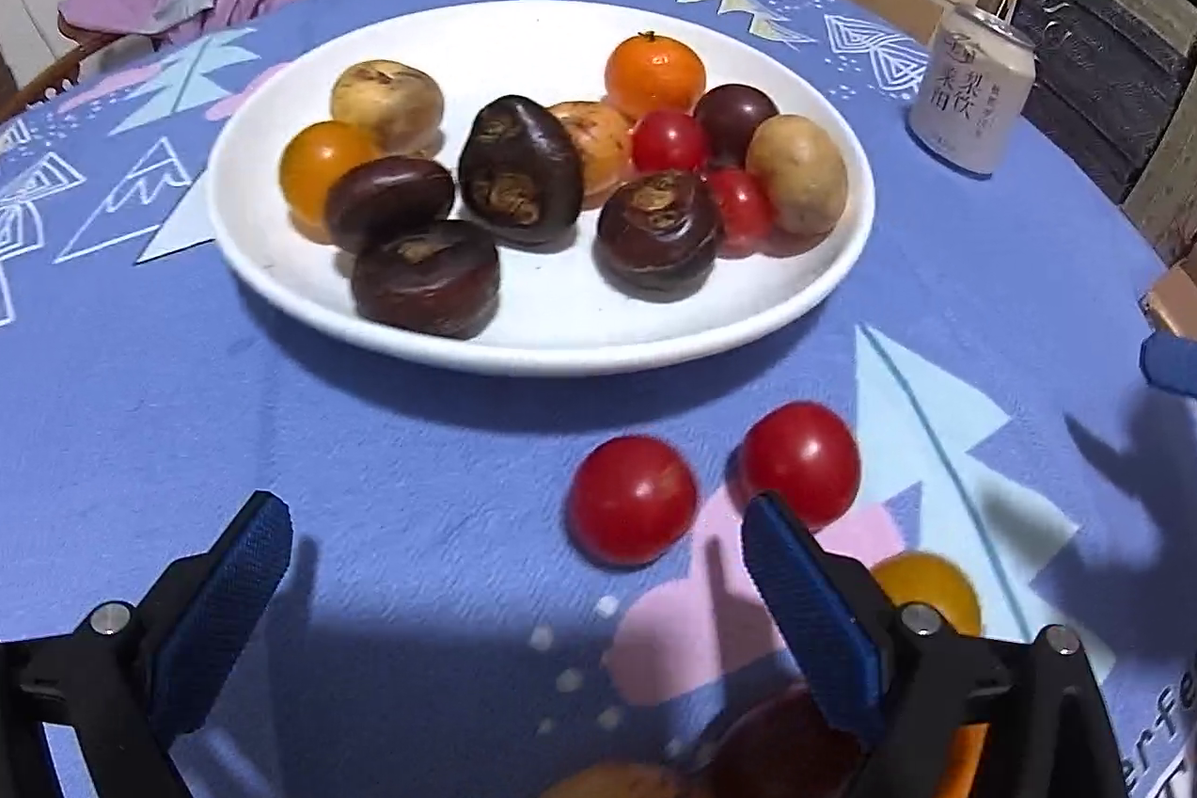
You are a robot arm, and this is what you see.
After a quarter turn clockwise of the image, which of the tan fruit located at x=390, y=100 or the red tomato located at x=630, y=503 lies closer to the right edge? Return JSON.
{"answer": "the tan fruit"}
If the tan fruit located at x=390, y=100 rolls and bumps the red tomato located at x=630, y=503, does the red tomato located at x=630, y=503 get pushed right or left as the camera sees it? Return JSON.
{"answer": "right"}
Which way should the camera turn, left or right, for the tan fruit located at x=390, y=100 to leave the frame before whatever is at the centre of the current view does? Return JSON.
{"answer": "right"}
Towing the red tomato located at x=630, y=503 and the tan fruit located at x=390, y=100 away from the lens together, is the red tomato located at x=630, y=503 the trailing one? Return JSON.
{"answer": "yes"}
